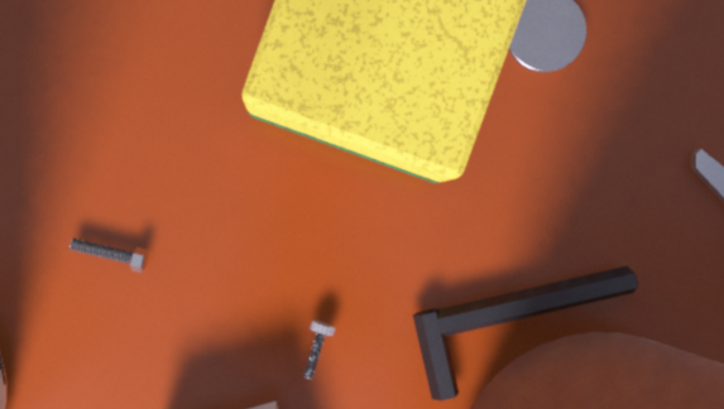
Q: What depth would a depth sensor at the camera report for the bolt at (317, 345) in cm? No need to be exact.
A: 20 cm or so.
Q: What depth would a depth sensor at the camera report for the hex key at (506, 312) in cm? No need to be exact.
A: 20 cm or so.
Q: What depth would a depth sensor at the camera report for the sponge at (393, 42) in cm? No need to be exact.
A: 18 cm or so.
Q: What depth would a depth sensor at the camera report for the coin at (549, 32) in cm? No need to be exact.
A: 21 cm or so.
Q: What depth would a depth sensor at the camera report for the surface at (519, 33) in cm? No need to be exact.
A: 21 cm or so.
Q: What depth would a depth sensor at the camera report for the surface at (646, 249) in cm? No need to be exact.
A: 21 cm or so.
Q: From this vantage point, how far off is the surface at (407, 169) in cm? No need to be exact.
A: The depth is 20 cm.
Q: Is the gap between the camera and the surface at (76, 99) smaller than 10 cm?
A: no
